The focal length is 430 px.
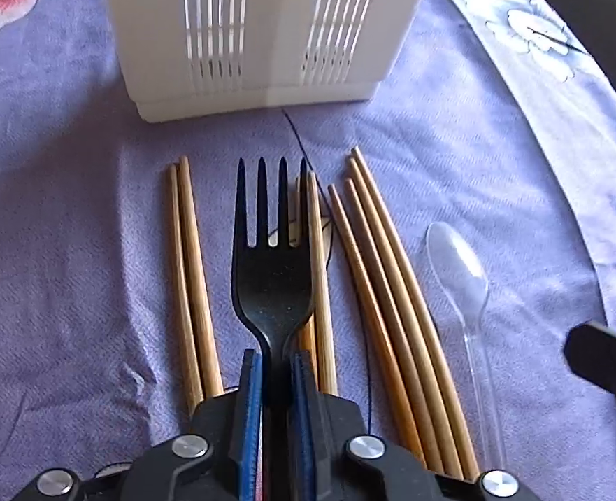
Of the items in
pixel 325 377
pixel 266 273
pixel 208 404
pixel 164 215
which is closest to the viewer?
pixel 208 404

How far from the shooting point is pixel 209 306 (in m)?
0.17

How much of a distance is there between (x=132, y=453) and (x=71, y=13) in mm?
277

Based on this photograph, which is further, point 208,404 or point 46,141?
point 46,141

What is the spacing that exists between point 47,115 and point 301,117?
0.455ft

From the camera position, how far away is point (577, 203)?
229 millimetres

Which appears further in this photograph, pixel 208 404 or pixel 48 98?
pixel 48 98

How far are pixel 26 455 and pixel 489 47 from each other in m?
0.37

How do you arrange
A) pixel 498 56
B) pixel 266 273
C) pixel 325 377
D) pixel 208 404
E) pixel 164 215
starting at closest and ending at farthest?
pixel 208 404
pixel 266 273
pixel 325 377
pixel 164 215
pixel 498 56

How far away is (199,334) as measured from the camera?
0.16 m

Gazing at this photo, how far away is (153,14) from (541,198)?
22.0 cm

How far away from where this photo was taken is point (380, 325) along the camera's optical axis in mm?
173

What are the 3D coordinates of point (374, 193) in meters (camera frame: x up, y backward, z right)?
(0.027, -0.200, 0.031)

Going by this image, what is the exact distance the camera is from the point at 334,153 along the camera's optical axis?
0.21 m

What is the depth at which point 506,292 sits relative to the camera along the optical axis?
0.19 meters

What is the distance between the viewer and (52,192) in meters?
0.18

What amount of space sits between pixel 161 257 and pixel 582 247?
22.5 cm

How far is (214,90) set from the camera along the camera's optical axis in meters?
0.19

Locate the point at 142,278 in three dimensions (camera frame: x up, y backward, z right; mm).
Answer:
(-11, -167, -68)

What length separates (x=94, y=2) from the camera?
24.0 centimetres

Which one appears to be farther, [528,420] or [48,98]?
[48,98]

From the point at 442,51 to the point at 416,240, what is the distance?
155 millimetres

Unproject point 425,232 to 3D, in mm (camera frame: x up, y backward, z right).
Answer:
(9, -200, 56)
